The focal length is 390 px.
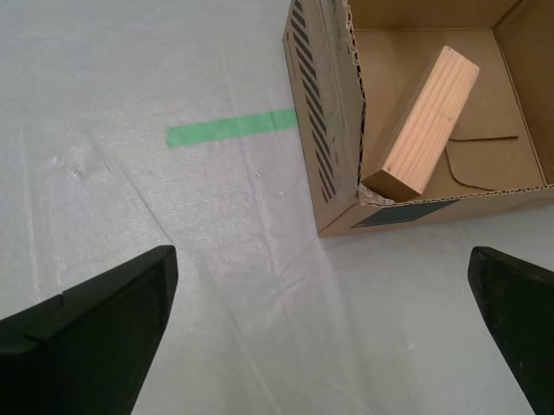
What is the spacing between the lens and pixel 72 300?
73 millimetres

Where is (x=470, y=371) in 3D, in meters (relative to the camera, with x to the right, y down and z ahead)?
(0.154, 0.130, 0.309)

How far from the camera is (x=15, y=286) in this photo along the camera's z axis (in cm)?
28.3

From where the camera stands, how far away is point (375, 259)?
0.32 m

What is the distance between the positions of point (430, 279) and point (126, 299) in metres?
0.29

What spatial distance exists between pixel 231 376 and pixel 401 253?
0.17 meters

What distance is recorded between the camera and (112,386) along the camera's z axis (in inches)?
3.01

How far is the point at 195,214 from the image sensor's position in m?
0.31

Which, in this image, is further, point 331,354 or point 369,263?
point 369,263

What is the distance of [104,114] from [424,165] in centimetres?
25.9

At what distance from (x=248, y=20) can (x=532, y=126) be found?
0.29 meters

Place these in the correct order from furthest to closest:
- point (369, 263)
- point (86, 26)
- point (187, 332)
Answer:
1. point (86, 26)
2. point (369, 263)
3. point (187, 332)

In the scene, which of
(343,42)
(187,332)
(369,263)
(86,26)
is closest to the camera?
(343,42)

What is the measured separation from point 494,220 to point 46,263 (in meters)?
0.37

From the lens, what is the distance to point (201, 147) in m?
0.33

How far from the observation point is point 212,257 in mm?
306

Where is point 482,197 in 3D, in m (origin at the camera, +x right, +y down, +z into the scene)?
(0.130, -0.006, 0.245)

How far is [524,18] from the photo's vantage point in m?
0.36

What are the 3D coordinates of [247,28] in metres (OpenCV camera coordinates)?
(-0.028, -0.170, 0.368)

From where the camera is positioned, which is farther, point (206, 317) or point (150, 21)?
point (150, 21)

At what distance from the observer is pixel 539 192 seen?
257mm

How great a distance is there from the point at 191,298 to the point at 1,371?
251mm

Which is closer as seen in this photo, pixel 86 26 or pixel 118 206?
pixel 118 206
